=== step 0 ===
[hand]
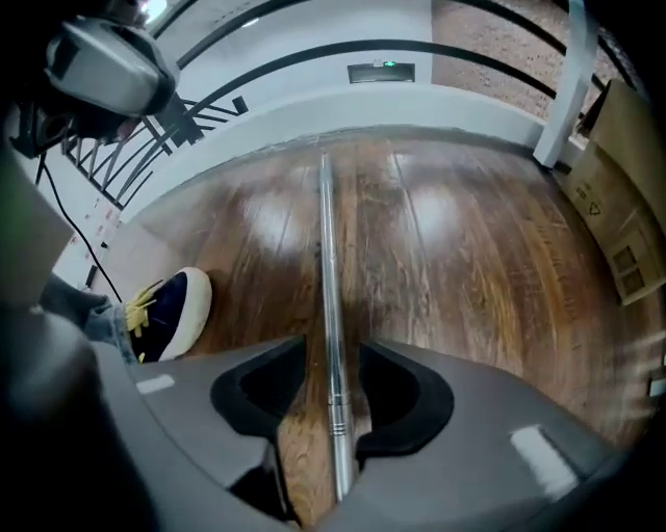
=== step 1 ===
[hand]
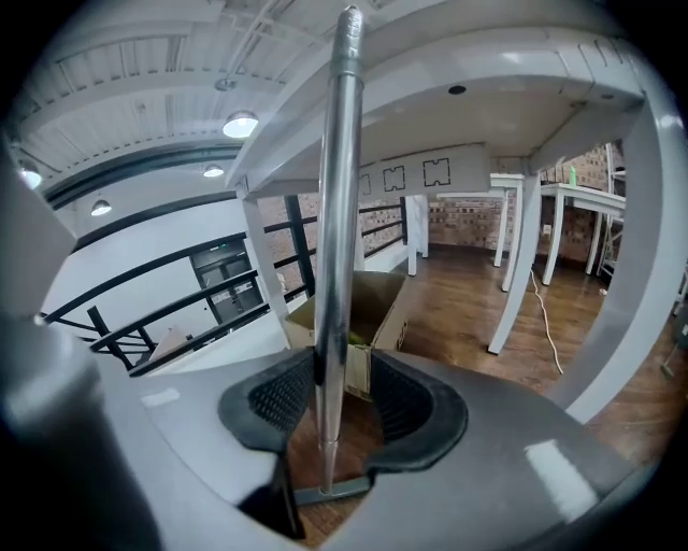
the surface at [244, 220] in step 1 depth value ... 43.8 cm
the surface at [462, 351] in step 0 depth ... 11.0 cm
